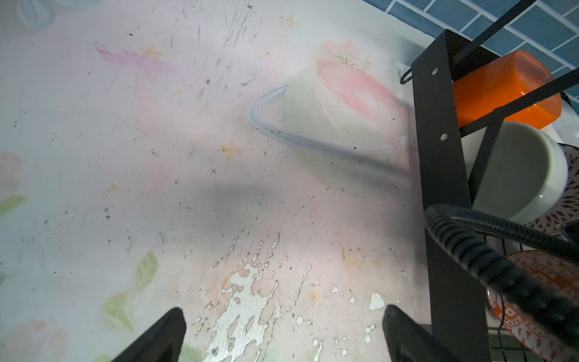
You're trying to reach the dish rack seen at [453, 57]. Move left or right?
Right
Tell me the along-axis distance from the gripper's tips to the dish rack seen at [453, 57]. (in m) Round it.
0.24 metres
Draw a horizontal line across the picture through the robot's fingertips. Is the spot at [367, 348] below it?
Yes
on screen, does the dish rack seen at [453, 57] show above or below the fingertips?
Above
